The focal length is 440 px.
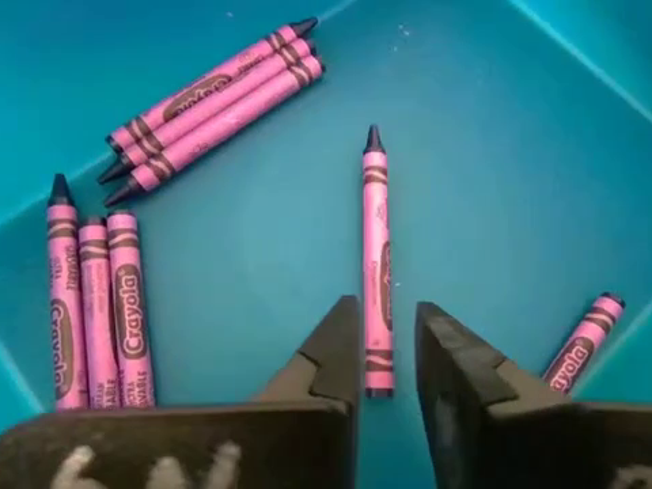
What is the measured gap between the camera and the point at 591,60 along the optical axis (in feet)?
0.577

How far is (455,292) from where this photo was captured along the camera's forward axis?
149mm

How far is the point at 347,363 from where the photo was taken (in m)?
0.072

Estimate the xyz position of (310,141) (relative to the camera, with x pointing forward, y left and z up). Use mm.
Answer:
(160, 5, 37)

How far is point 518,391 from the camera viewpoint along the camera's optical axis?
6.2 centimetres

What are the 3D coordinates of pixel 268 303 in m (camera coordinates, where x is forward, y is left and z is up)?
(0.144, 0.018, -0.019)

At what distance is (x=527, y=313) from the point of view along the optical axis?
0.485ft

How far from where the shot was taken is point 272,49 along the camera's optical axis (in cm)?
15.9

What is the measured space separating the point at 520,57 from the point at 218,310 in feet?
0.502

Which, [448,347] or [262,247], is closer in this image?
[448,347]

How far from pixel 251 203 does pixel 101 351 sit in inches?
2.53

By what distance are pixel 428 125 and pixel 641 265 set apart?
0.093 metres

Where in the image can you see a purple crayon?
(375, 260)

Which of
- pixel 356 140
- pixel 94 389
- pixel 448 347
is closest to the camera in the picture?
pixel 448 347

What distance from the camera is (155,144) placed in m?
0.147

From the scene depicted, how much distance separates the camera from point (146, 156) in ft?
0.480

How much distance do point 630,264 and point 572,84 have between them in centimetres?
7.5
